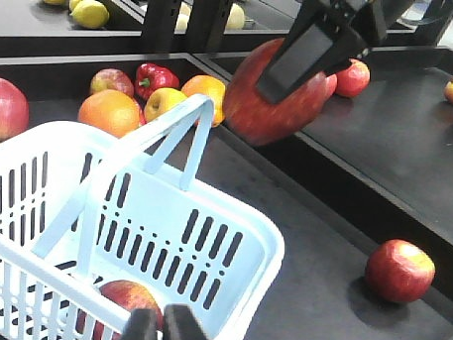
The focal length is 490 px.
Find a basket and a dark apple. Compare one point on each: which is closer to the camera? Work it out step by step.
Basket: at (64, 208), depth ≈ 32.5 cm
Dark apple: at (399, 270), depth ≈ 59.8 cm
Depths: 32.5 < 59.8
Closer to the camera: basket
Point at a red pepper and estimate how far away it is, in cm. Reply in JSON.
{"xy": [153, 76], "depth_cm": 88.4}
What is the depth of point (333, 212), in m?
0.785
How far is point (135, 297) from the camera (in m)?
0.438
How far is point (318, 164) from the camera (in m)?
0.795
